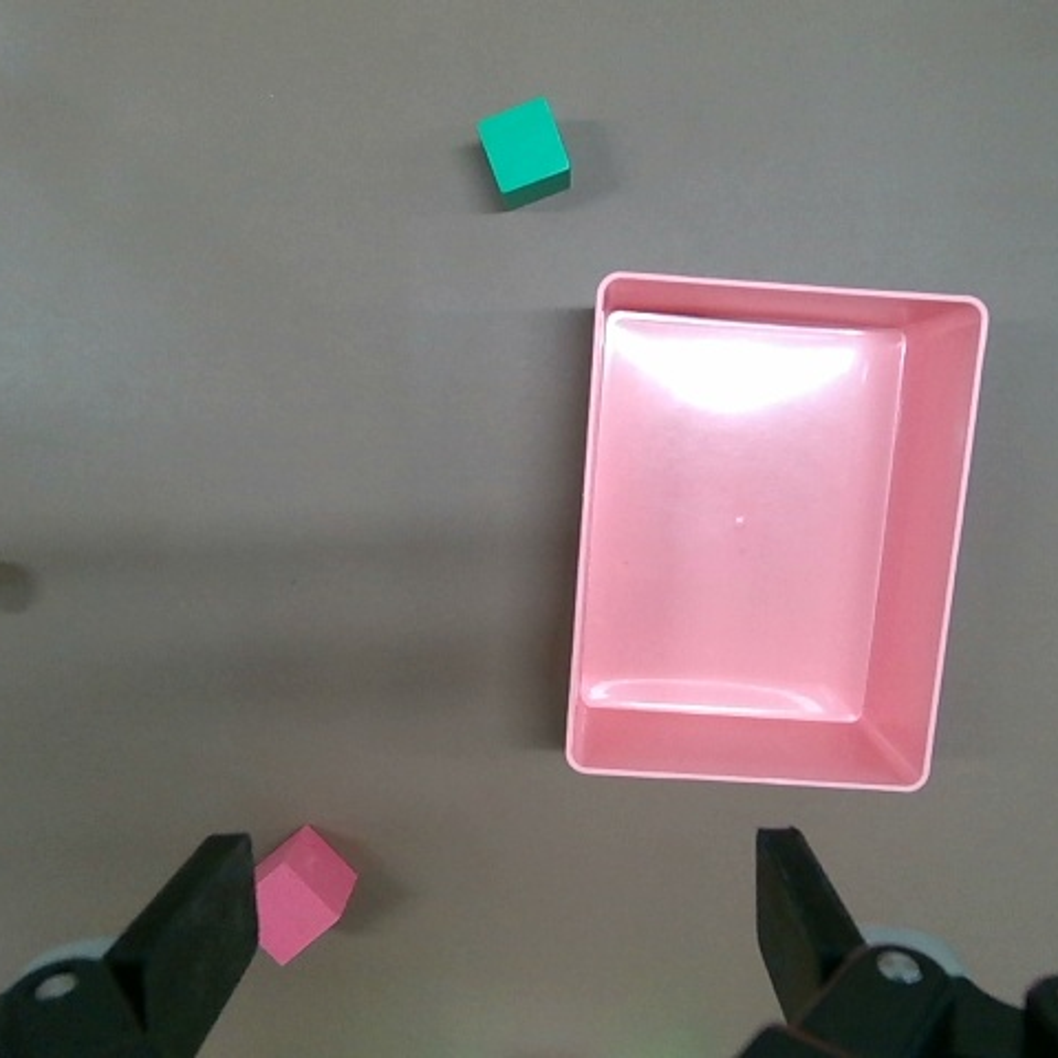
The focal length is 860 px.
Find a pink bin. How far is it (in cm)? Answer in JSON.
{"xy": [955, 530], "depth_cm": 54.5}
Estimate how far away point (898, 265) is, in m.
0.615
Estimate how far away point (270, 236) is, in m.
0.616
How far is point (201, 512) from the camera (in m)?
0.646
